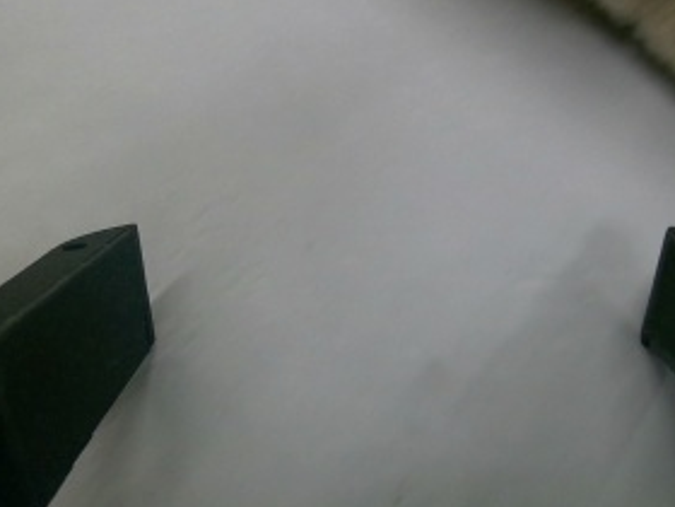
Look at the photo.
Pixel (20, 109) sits 4.9 inches from the camera.
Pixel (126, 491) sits 3.5 inches from the camera.
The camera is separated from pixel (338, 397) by 3.7 inches.
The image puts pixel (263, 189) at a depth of 4.5 inches.
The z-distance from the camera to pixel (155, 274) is 4.2 inches.
